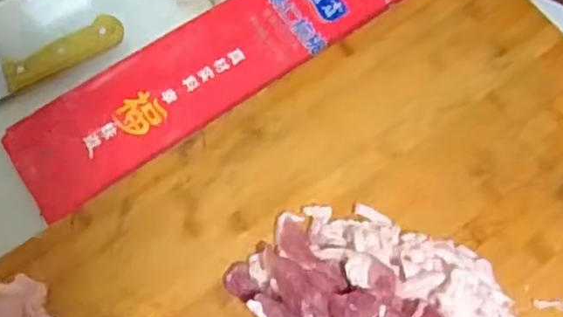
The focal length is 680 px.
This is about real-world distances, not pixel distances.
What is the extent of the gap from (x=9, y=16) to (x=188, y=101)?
0.19 meters

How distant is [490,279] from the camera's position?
519mm

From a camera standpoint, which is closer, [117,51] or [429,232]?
[429,232]

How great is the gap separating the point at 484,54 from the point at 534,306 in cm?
21.2

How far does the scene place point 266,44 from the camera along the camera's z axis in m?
0.62

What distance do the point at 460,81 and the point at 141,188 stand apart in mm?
282

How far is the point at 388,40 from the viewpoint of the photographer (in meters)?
0.60

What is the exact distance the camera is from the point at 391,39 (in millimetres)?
598

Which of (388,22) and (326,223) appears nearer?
(326,223)

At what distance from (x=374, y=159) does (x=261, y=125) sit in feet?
0.32

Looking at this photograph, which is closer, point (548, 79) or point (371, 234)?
point (371, 234)

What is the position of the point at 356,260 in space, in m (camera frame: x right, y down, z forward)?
(0.054, 0.074, 0.502)

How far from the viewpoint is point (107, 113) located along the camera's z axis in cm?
59.1

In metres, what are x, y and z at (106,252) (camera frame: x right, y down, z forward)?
(-0.137, 0.074, 0.527)

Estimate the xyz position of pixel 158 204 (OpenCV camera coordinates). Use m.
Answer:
(-0.099, 0.037, 0.542)

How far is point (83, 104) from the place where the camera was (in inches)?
23.31

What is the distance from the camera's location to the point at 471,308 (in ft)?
1.66

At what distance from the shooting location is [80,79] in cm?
59.8

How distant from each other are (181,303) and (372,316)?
0.466 ft

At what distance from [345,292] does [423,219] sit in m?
0.10

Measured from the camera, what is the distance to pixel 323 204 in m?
0.55
